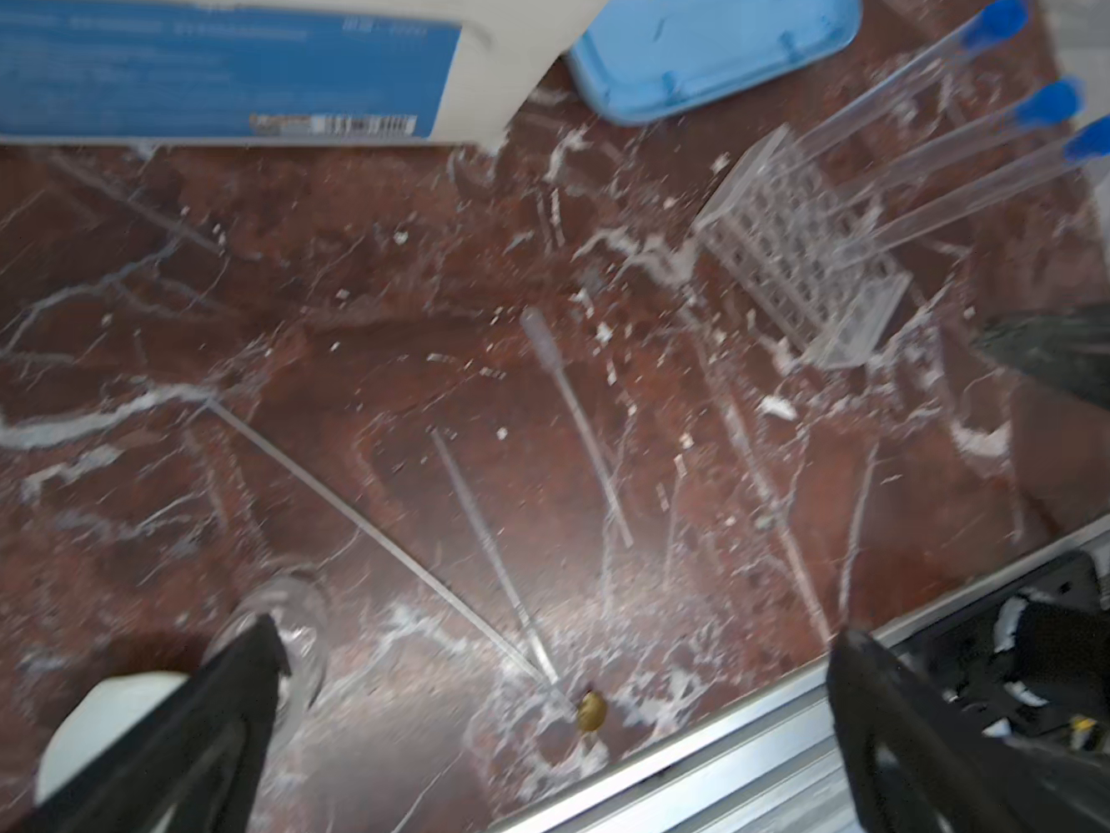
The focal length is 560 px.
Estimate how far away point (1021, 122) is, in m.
0.257
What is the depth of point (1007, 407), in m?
0.447
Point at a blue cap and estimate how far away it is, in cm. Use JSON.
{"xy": [1107, 136], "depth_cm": 25.5}
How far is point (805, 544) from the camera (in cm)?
36.9
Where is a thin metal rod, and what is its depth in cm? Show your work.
Location: (463, 491)
Opposite edges: (433, 429), (555, 685)
Apparent size = sqrt((555 - 433)**2 + (685 - 429)**2) = 284 px
Actual size ~ 14.6 cm
Distance = focal length * actual size / apparent size = 560 * 14.6 / 284 = 28.8 cm
